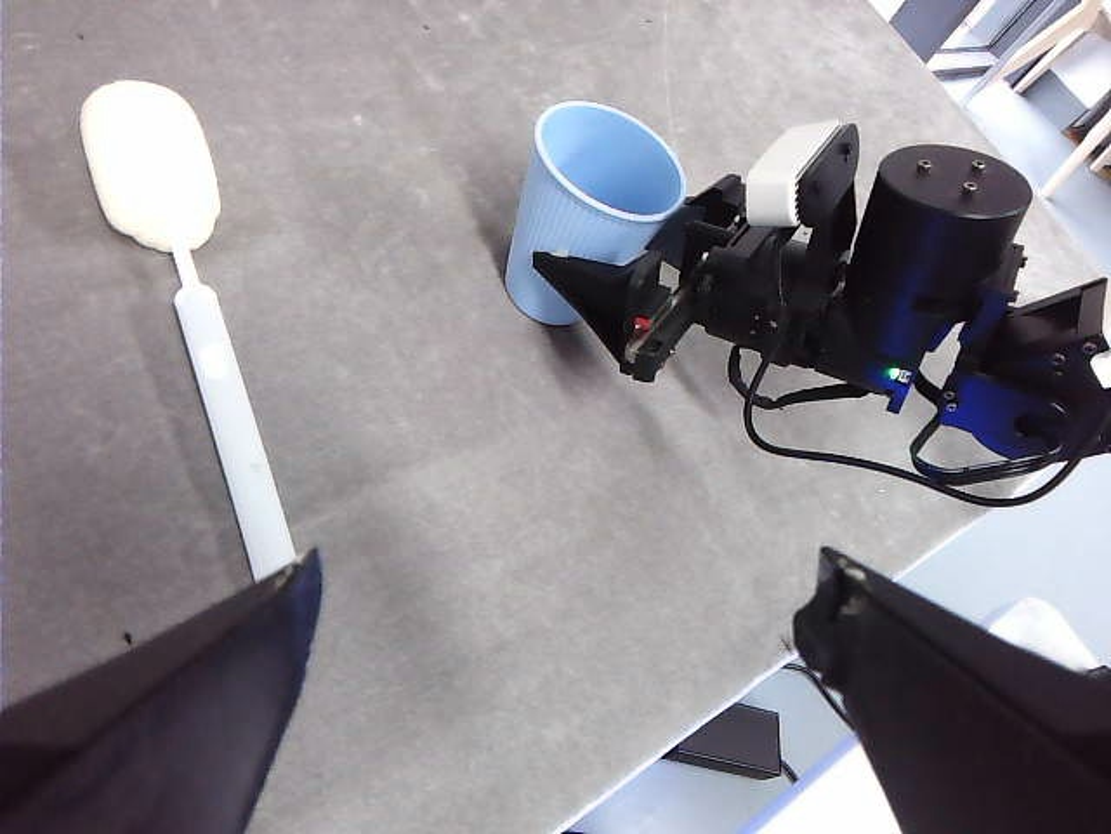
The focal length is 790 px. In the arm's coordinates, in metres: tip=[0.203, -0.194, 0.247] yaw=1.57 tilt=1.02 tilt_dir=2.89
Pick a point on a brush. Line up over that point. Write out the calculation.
Brush: pixel (209, 346)
Going straight down, the gripper lands at: (343, 809)
Offset right in the picture ~ -0.095 m
Offset up in the picture ~ 0.185 m
Picture right, in the arm's axes = (cos(yaw), sin(yaw)) = (cos(1.57), sin(1.57)) = (0.001, 1.000)
Picture up, in the arm's axes = (-sin(yaw), cos(yaw)) = (-1.000, 0.001)
Move = offset right * picture right + offset up * picture up = -0.095 * (0.001, 1.000) + 0.185 * (-1.000, 0.001) = (-0.185, -0.095) m
New position = tip + move = (0.203, -0.194) + (-0.185, -0.095) = (0.018, -0.289) m
Distance to move = sqrt((-0.185)**2 + (-0.095)**2) = 0.208 m
Lined up to begin with (within 0.02 m)? 0.208 >= 0.02, so no
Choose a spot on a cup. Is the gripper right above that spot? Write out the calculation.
Cup: pixel (582, 209)
Going straight down, the gripper lands at: (343, 809)
Offset right in the picture ~ 0.058 m
Offset up in the picture ~ 0.255 m
Picture right, in the arm's axes = (cos(yaw), sin(yaw)) = (cos(1.57), sin(1.57)) = (0.001, 1.000)
Picture up, in the arm's axes = (-sin(yaw), cos(yaw)) = (-1.000, 0.001)
Move = offset right * picture right + offset up * picture up = 0.058 * (0.001, 1.000) + 0.255 * (-1.000, 0.001) = (-0.255, 0.058) m
New position = tip + move = (0.203, -0.194) + (-0.255, 0.058) = (-0.052, -0.136) m
Distance to move = sqrt((-0.255)**2 + 0.058**2) = 0.262 m
Lined up (within 0.02 m)? 0.262 >= 0.02, so no
